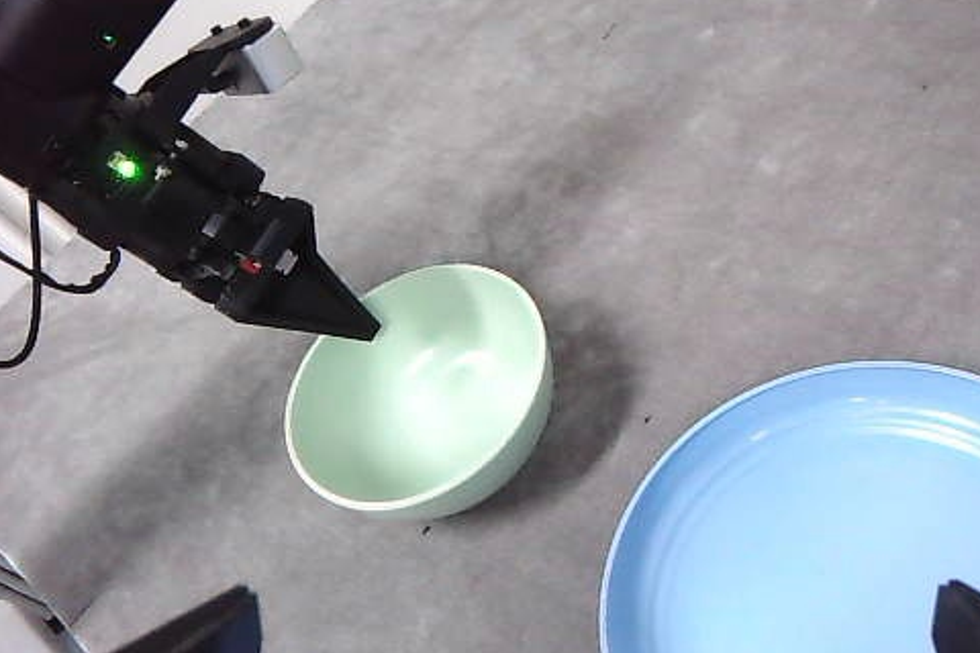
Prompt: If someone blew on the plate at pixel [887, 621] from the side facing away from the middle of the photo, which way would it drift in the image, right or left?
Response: Left.

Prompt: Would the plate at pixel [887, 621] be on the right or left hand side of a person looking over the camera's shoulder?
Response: Right.

